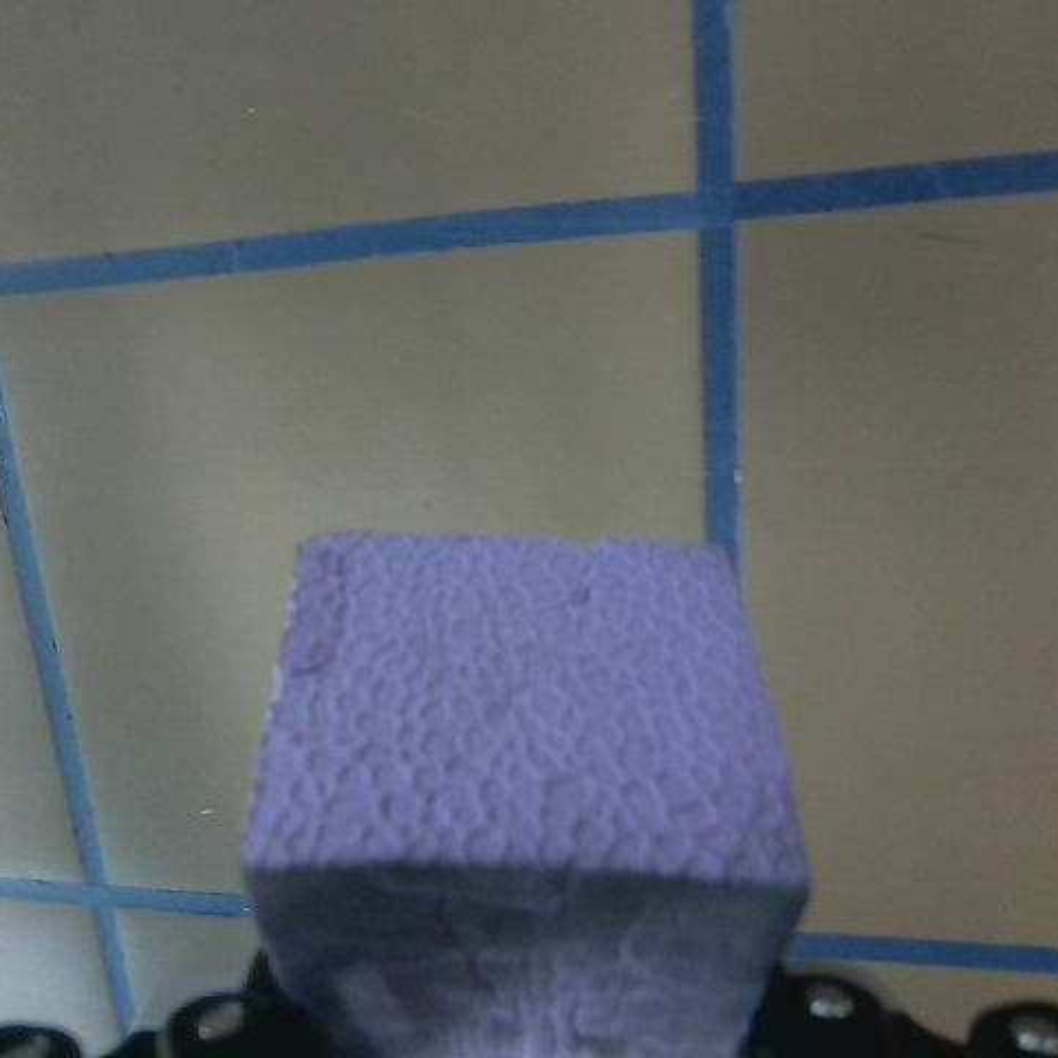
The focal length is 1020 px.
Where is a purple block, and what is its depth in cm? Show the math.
Location: (527, 847)
Edge pixels: (254, 795), (790, 795)
Size in the image = 790 - 254 = 536 px
Actual size ≈ 5.6 cm
Distance = focal length * actual size / size in the image = 1020 * 5.6 / 536 = 10.7 cm
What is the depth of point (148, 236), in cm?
31.9
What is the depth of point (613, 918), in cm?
10.2
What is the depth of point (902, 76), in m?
0.26
